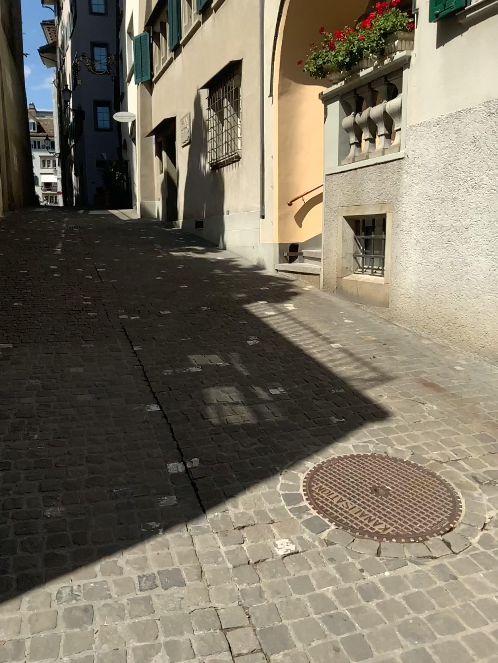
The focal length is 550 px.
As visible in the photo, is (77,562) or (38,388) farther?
(38,388)

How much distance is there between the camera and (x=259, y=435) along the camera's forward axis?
3.19 meters

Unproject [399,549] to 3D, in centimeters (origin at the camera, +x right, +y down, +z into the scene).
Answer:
(61, 89, 225)

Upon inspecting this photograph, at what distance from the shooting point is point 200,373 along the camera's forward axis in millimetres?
4152

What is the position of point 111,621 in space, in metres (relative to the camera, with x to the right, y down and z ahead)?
(-0.46, 0.96, 1.82)

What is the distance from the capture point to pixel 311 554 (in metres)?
2.20

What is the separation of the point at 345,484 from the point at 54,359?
102 inches

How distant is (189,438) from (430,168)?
3.28 meters

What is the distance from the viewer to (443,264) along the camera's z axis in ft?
15.6

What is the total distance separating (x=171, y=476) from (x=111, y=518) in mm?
434

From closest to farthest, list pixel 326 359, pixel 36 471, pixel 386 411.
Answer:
pixel 36 471 → pixel 386 411 → pixel 326 359

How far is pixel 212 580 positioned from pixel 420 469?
1.31m

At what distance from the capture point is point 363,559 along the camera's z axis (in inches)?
85.8

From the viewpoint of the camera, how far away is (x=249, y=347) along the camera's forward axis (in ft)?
15.6

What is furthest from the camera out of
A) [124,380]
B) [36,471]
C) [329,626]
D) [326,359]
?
[326,359]

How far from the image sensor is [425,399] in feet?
12.1

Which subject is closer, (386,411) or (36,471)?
(36,471)

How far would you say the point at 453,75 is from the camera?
181 inches

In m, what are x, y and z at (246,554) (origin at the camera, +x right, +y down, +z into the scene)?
(-0.01, 0.89, 2.20)

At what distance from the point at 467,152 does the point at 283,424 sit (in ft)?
8.85

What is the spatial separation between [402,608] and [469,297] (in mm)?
3090

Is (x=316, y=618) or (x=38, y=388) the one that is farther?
(x=38, y=388)

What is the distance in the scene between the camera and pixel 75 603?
1.89 metres
